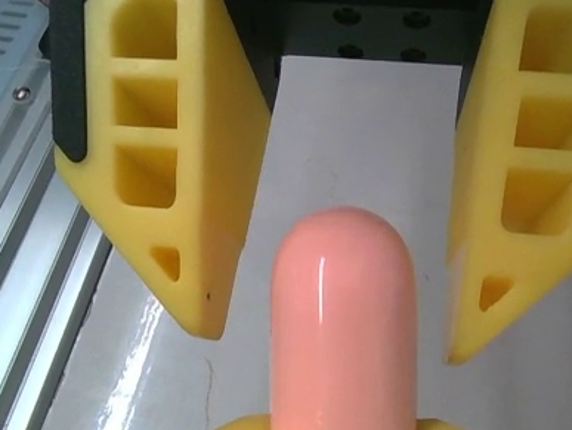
Query: Report the depth value at the spot at pixel column 28, row 42.
a. 14.8 in
b. 9.0 in
Result: a.
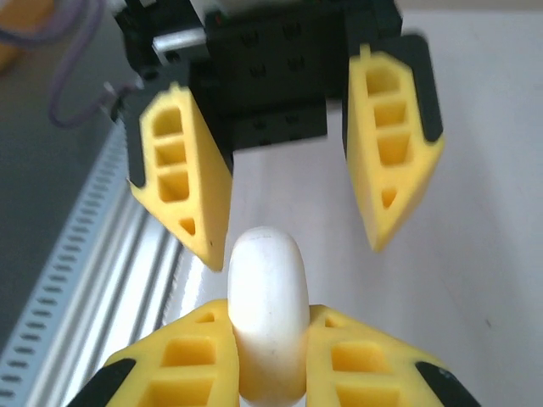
Query: Report the depth value at the spot at pixel column 410, row 189.
a. 2.1 in
b. 3.9 in
Result: b.
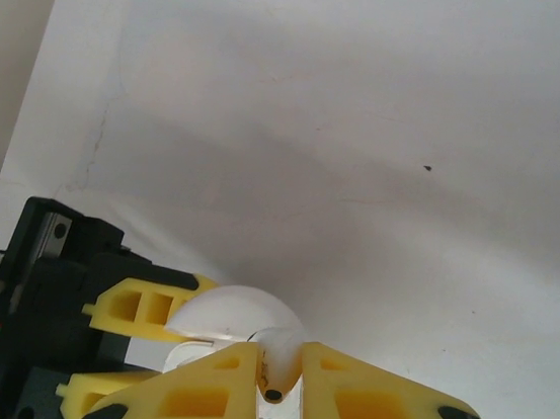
Query: Report the depth value at the spot at pixel column 297, row 247.
a. 9.0 in
b. 5.2 in
Result: a.
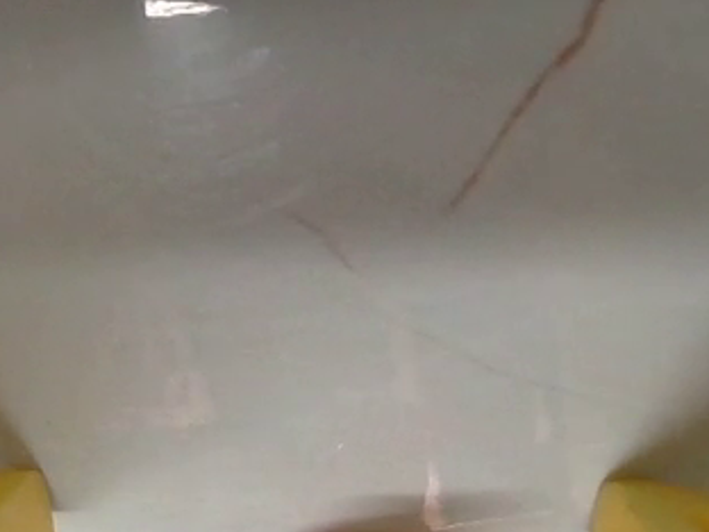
Query: Report the depth value at the spot at pixel column 176, row 258.
a. 2.6 in
b. 4.2 in
Result: a.
